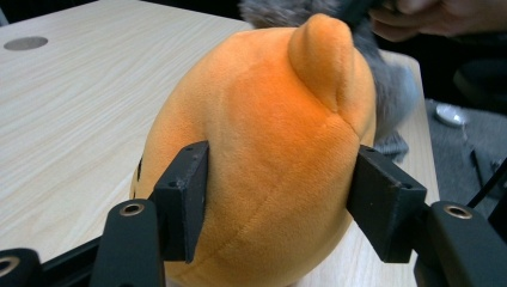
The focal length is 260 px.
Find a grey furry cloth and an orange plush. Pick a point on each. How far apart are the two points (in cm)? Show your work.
Grey furry cloth: at (267, 13), depth: about 13.4 cm
Orange plush: at (273, 98), depth: about 8.2 cm
Offset in the image plane: about 5.3 cm
Depth offset = 13.4 - 8.2 = 5.2 cm
Distance = sqrt(offset in the image plane^2 + depth offset^2) = sqrt(5.3^2 + 5.2^2) = 7.4 cm
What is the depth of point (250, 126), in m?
0.08
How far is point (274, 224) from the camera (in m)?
0.08
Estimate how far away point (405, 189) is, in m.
0.06
